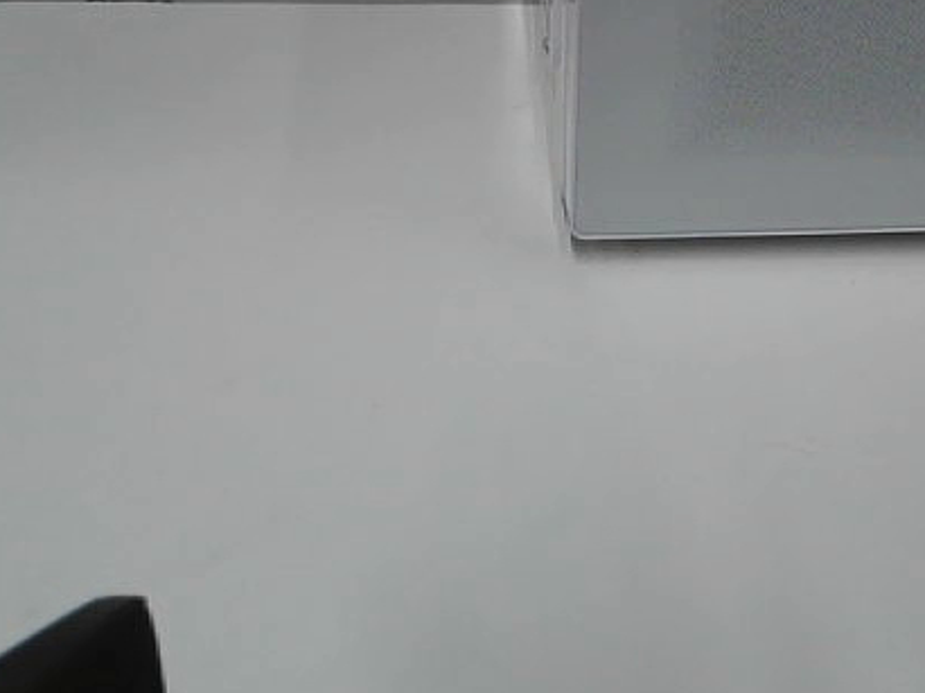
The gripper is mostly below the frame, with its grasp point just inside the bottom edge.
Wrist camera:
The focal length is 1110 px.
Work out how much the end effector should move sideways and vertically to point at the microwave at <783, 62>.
75 mm to the right / 33 mm up
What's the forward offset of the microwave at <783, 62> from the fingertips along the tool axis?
about 379 mm
